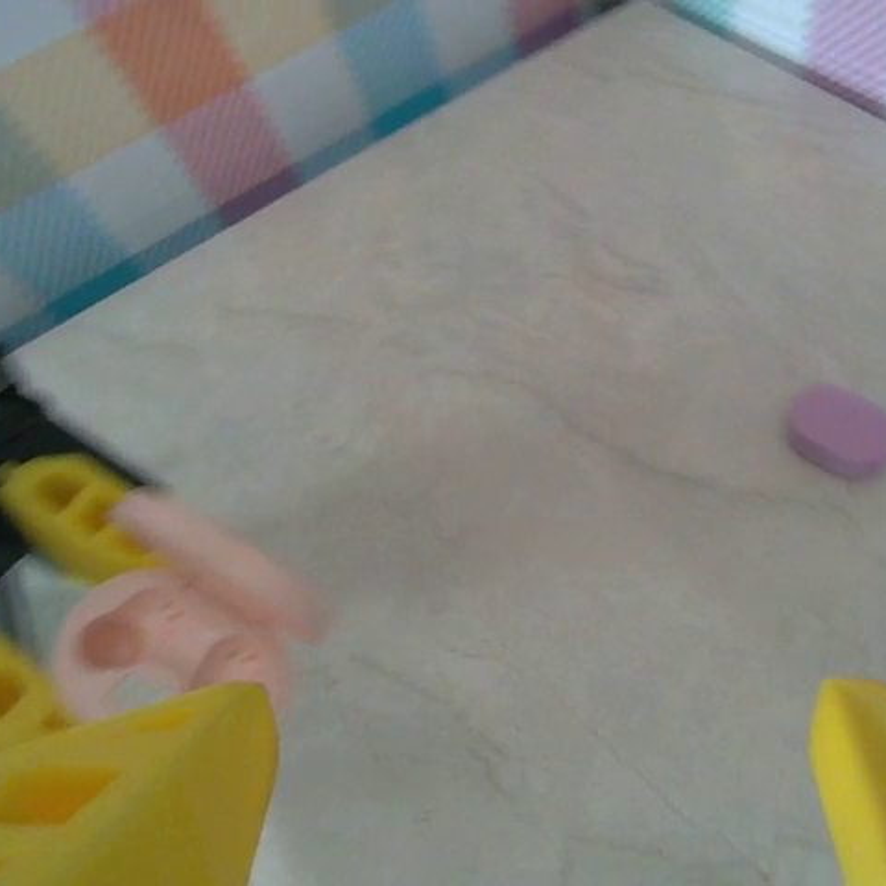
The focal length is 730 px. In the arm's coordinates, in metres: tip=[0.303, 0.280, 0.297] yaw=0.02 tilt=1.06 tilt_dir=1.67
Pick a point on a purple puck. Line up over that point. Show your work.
Purple puck: at (842, 429)
Where the gripper would land: (631, 869)
Gap right in the image ≈ 0.134 m
Gap up in the image ≈ 0.205 m
Image right, in the arm's axes = (cos(yaw), sin(yaw)) = (cos(0.02), sin(0.02)) = (1.000, 0.020)
Image up, in the arm's axes = (-sin(yaw), cos(yaw)) = (-0.020, 1.000)
Move = gap right × image right + gap up × image up = 0.134 × (1.000, 0.020) + 0.205 × (-0.020, 1.000) = (0.130, 0.208) m
Target = tip + move = (0.303, 0.280) + (0.130, 0.208) = (0.433, 0.488) m
Distance to move = √(0.130² + 0.208²) = 0.245 m
Lined up already (within 0.02 m)? 0.245 ≥ 0.02, so no
